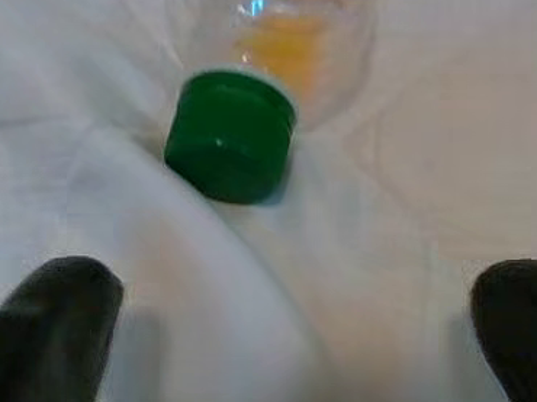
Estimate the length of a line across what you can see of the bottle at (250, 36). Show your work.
Real size ≈ 6.0 cm
Endpoints: (171, 25), (366, 53)
Size in the image = √((366 − 171)² + (53 − 25)²) = 197 px
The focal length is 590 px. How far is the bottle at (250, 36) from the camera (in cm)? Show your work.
Depth = focal length × real size / size in the image = 590 × 6.0 / 197 = 18.0 cm
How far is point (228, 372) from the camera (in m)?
0.128
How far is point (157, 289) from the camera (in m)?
0.137
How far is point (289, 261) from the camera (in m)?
0.141
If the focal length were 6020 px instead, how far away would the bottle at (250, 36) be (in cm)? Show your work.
Depth = focal length × real size / size in the image = 6020 × 6.0 / 197 = 183.4 cm
